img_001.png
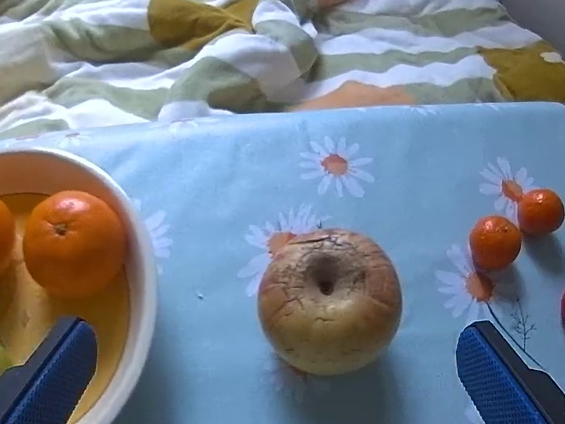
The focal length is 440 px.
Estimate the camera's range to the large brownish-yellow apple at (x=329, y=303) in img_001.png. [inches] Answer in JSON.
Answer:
{"estimate_in": 7.6}
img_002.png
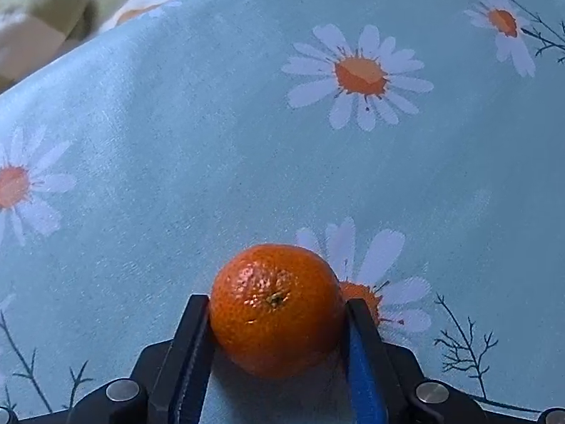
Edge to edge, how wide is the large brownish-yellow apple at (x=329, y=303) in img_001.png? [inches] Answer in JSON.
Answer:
{"estimate_in": 2.7}
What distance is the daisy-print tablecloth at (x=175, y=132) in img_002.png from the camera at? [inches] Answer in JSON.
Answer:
{"estimate_in": 6.3}
